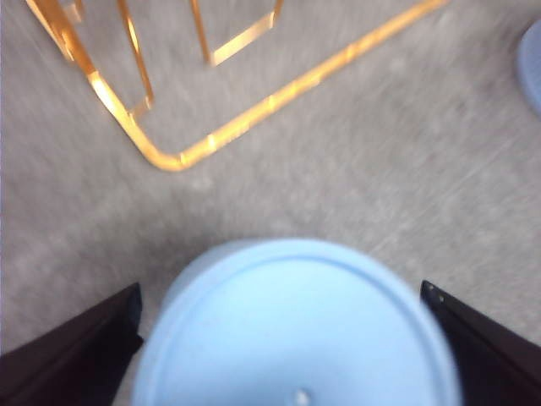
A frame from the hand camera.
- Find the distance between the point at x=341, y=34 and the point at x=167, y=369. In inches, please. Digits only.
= 7.8
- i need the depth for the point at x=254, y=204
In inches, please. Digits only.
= 7.3
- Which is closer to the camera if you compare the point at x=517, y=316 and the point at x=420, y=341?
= point at x=420, y=341
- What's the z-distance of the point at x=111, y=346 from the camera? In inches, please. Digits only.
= 3.9
